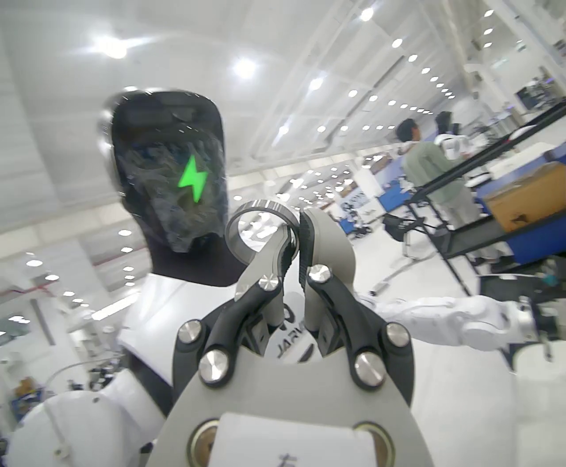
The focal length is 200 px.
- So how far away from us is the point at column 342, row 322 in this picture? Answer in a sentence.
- The estimated depth of the point at column 342, row 322 from the camera is 7 centimetres.
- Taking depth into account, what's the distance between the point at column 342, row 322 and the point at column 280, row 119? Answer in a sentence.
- In the real scene, the point at column 342, row 322 and the point at column 280, row 119 are separated by 449 centimetres, point to point.
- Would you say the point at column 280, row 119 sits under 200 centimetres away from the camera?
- no
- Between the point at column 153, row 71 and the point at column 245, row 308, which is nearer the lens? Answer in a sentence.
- Between the point at column 245, row 308 and the point at column 153, row 71, the one closer to the camera is the point at column 245, row 308.
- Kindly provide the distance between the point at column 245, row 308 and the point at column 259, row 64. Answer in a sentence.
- In the real scene, the point at column 245, row 308 and the point at column 259, row 64 are separated by 371 centimetres, point to point.
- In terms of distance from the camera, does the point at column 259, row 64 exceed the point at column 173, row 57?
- yes
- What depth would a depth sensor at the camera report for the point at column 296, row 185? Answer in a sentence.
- The z-distance from the camera to the point at column 296, row 185 is 551 centimetres.
